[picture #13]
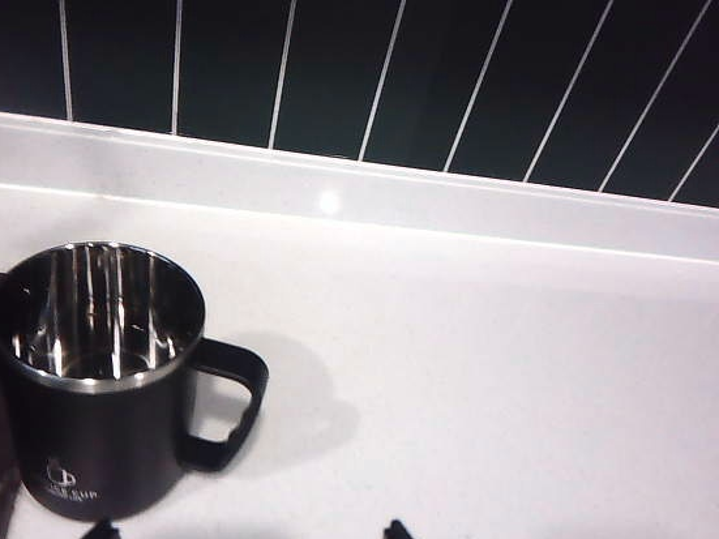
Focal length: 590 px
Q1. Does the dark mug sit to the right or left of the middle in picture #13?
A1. Left

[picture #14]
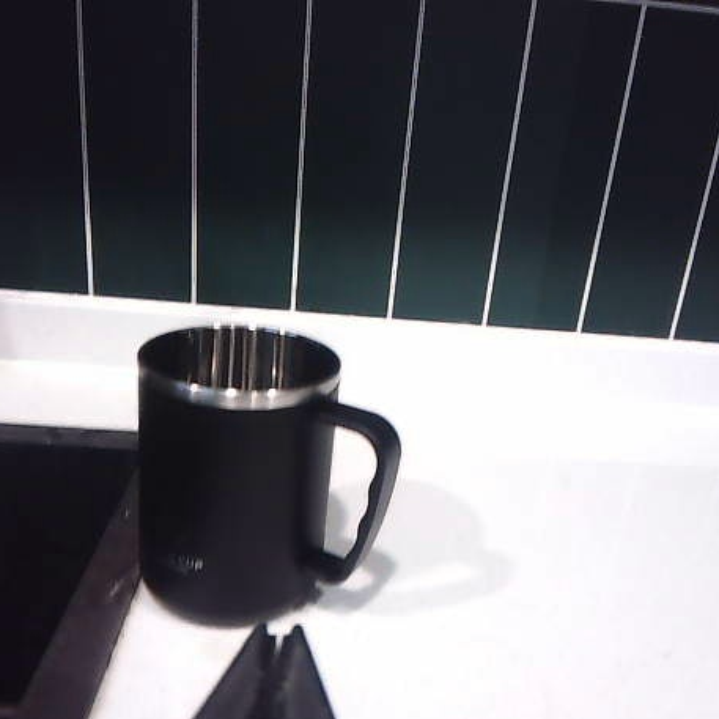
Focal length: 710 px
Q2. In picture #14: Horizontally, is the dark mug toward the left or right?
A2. Left

